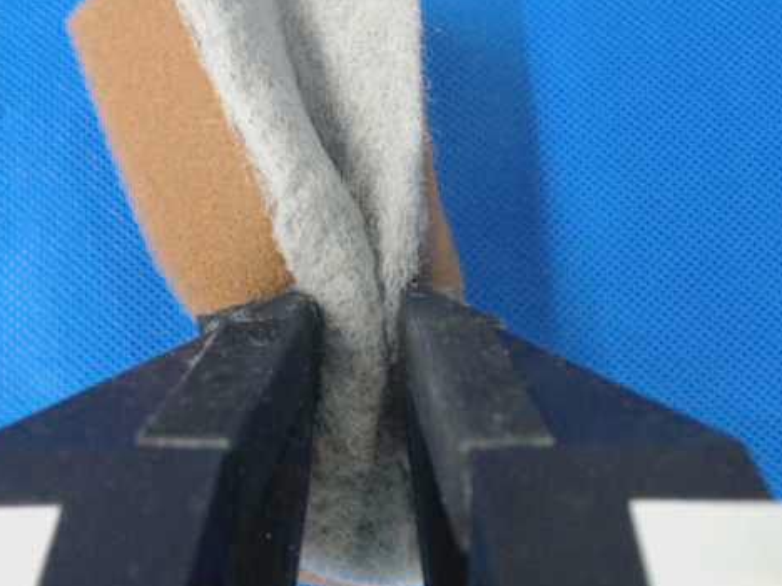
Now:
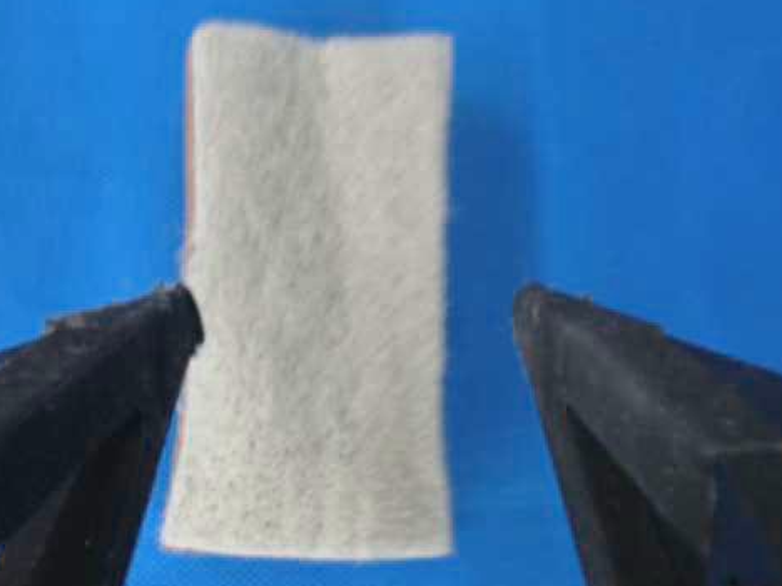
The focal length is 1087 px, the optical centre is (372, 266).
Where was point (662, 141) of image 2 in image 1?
[696, 56]
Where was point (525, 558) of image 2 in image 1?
hidden
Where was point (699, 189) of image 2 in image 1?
[742, 115]
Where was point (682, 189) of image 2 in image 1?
[722, 115]
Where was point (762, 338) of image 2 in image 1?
out of view
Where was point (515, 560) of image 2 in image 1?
hidden
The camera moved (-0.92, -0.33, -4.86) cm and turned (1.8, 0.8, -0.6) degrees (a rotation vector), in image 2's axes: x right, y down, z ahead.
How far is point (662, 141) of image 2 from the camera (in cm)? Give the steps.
Same point in image 1: (696, 56)
Lens distortion: small
Without the rotation = (696, 56) rotated by (-1.8, -0.8, 0.6) degrees = (680, 95)
Disparity in y = 95 - 141 = -46 px
Pixels from centre = 95 - 266 = -171 px
Depth = (focal length * move down - pixels from centre * move ahead) / disparity = (1087 * (-0.33) - (-171) * (-4.86)) / (-46) = (-358.71 - 831.06) / (-46) = -1189.77 / (-46) = 25.9 cm
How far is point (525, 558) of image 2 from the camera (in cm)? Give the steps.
Same point in image 1: hidden, so can't triangulate
Depth ≈ 24.0 cm
